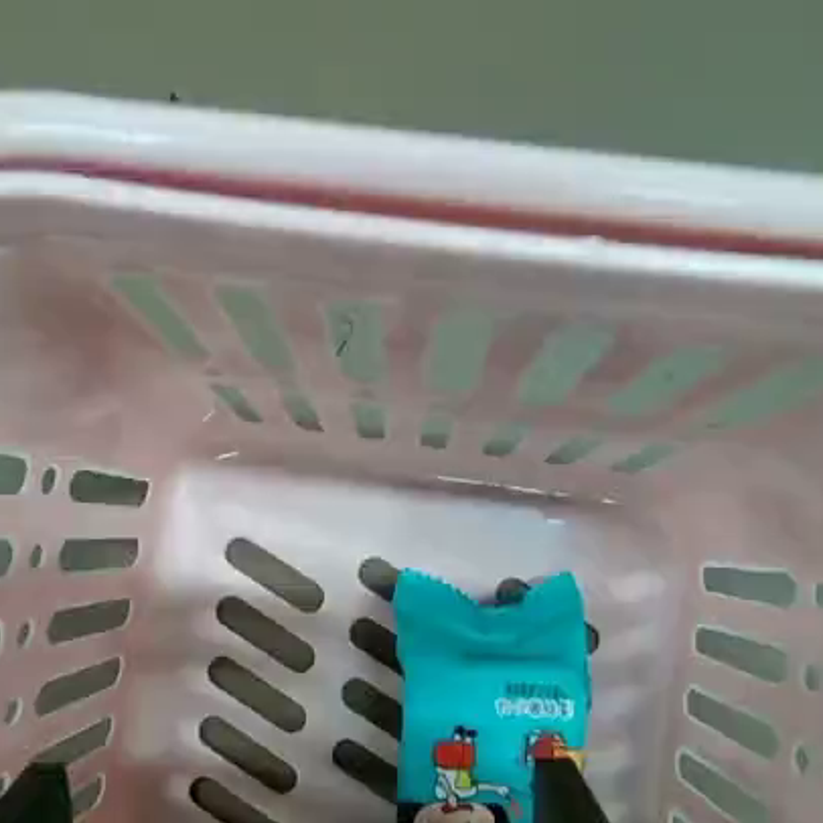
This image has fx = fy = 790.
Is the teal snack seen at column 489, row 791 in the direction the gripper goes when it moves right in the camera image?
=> yes
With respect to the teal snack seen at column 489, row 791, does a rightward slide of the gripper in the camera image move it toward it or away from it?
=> toward it
